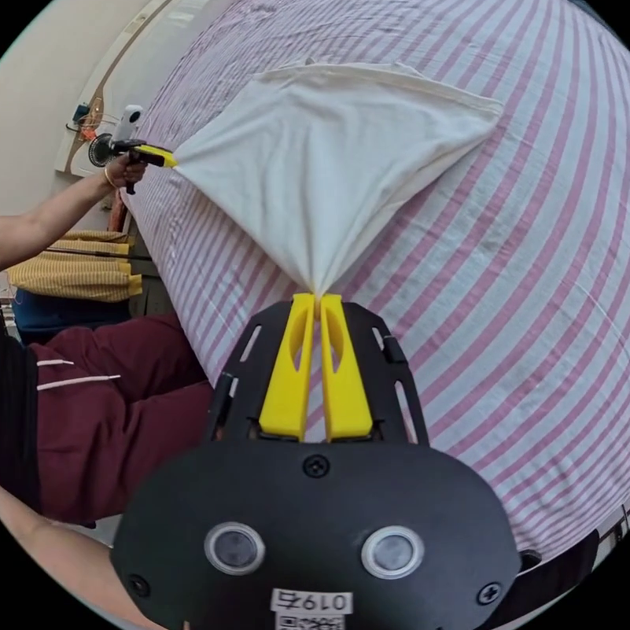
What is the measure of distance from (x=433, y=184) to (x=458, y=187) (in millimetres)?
33

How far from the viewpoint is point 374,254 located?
0.29 meters

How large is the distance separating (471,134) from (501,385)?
324mm

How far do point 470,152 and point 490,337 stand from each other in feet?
0.80

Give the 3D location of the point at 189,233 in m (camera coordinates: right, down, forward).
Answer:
(-0.367, -0.230, 0.551)

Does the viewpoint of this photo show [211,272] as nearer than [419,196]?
No

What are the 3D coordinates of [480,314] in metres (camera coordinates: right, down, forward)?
(0.199, 0.003, 0.220)

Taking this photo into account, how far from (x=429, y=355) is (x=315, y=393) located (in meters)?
0.18

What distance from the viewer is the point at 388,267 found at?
0.916 ft

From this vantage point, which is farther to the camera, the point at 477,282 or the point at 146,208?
the point at 146,208

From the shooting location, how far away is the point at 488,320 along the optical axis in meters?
0.22

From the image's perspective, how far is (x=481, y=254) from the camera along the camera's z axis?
21.4cm

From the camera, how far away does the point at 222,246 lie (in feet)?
1.51

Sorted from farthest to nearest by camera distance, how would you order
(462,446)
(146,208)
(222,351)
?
(146,208)
(222,351)
(462,446)

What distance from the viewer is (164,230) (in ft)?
2.19

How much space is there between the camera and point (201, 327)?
517 millimetres

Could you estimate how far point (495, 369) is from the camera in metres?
0.21

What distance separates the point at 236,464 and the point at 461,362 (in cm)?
27.6

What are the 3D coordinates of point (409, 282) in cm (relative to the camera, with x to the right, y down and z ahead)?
(12.2, -4.0, 26.6)

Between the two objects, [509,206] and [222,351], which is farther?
[222,351]

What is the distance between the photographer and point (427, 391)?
261 millimetres

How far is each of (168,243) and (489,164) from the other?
85.8 cm

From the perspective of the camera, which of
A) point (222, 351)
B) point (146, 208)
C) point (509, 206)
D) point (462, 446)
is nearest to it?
point (509, 206)
